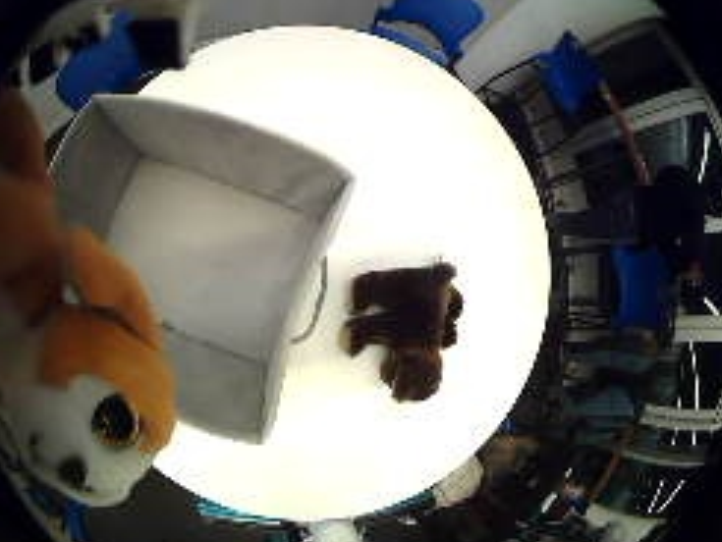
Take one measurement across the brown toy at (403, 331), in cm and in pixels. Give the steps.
True span ≈ 16.8 cm
Endpoints: (403, 269), (403, 399)
Apparent span = 399 − 269 = 130 px
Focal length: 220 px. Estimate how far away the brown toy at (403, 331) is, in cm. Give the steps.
Depth = focal length × true span ÷ apparent span = 220 × 16.8 ÷ 130 = 28.4 cm
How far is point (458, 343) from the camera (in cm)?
38.0
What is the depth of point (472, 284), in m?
0.395
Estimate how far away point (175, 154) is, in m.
0.215
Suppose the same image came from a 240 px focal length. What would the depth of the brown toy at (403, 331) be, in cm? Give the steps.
Depth = focal length × true span ÷ apparent span = 240 × 16.8 ÷ 130 = 31.0 cm
